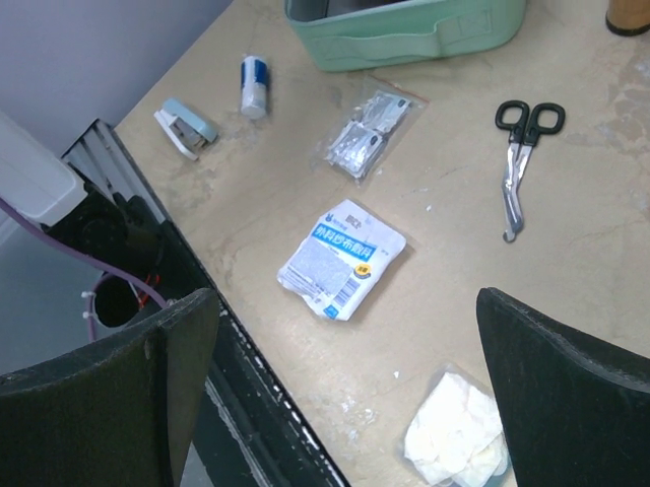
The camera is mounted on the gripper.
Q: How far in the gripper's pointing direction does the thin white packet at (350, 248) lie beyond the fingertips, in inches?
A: 7.8
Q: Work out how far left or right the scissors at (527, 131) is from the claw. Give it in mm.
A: right: 172
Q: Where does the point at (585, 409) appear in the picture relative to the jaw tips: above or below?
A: below
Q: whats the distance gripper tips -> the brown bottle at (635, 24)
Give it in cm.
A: 43.2
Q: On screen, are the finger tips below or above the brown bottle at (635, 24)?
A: below
